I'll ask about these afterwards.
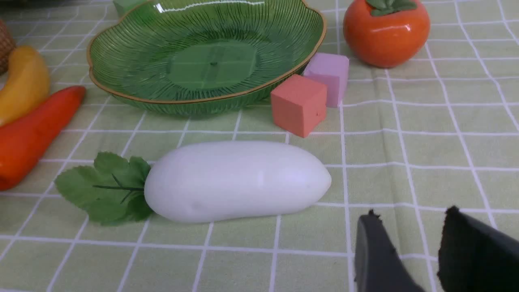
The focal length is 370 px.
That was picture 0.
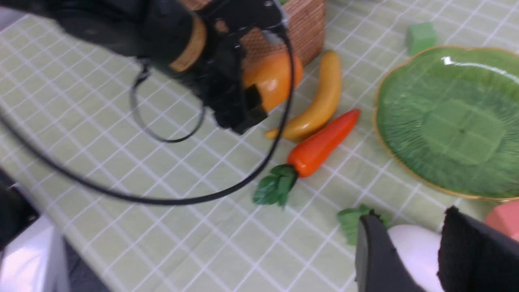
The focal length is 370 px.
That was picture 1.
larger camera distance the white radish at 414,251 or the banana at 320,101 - the banana
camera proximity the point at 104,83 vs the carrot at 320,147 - the carrot at 320,147
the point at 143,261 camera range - 465 mm
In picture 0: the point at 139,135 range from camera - 345 mm
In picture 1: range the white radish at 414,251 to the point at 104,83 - 573 mm
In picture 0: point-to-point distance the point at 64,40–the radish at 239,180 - 417 mm
